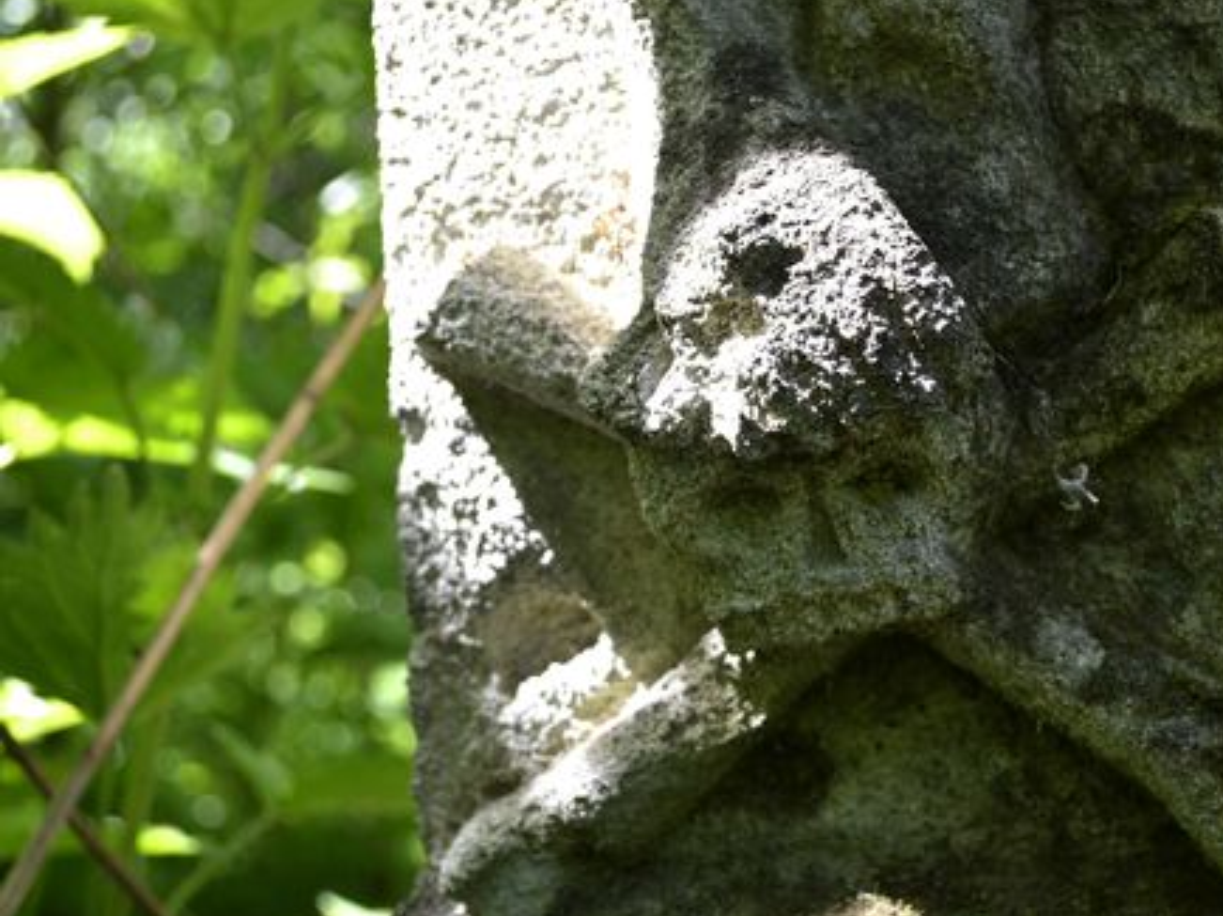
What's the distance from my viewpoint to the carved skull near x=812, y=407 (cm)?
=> 87.6 cm
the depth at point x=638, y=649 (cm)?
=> 96.2 cm
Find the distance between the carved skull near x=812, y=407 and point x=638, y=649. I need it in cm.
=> 12.8 cm
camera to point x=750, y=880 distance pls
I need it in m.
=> 0.946 m
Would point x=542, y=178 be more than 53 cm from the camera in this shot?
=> yes
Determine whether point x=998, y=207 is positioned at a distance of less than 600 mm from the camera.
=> no
